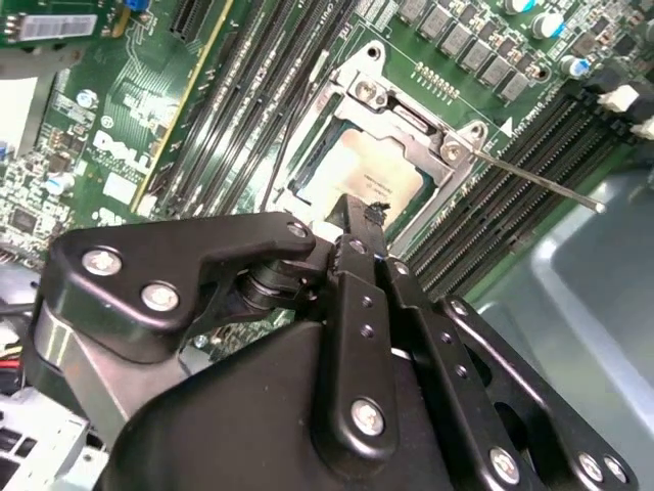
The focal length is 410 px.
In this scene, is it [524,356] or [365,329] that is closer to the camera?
[365,329]

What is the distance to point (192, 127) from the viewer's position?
174 mm

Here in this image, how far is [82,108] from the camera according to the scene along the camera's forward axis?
0.176 metres

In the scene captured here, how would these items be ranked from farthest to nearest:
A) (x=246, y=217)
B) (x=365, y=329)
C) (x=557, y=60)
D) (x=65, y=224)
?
1. (x=65, y=224)
2. (x=557, y=60)
3. (x=246, y=217)
4. (x=365, y=329)

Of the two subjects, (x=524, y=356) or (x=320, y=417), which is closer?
(x=320, y=417)

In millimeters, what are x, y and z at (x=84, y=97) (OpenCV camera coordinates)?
(-104, -63, 172)

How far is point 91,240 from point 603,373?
16.4 cm

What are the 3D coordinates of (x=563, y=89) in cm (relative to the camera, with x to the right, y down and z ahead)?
(9.7, -6.3, 16.3)

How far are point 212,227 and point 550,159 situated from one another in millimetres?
156

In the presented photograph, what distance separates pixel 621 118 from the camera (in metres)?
0.157

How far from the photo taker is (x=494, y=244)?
7.87 inches

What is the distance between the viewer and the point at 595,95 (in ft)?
0.509

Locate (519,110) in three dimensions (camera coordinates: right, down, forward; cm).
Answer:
(8.3, -5.6, 17.1)

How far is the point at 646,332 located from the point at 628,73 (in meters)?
0.103

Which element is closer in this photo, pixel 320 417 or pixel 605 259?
pixel 320 417

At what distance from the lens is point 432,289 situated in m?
0.214

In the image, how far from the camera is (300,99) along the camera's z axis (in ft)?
0.558

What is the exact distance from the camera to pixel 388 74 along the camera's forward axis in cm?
16.5

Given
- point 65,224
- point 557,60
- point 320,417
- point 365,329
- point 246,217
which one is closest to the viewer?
point 320,417

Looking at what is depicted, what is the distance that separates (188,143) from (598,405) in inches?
7.40

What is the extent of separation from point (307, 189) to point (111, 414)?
0.135 m

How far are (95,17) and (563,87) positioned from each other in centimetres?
17.7

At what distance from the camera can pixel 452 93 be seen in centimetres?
16.8
